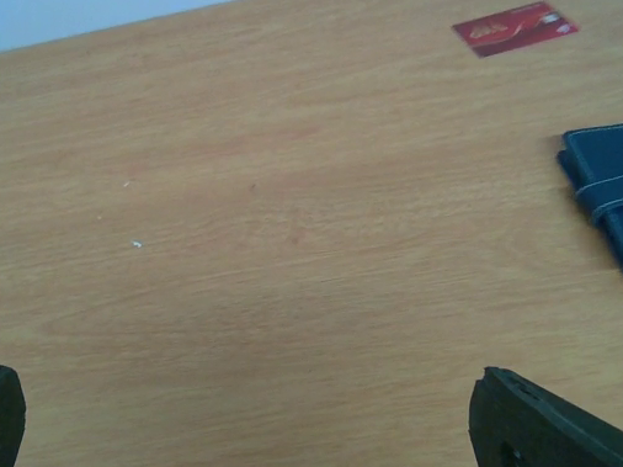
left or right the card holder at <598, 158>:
right
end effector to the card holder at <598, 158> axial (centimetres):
21.1
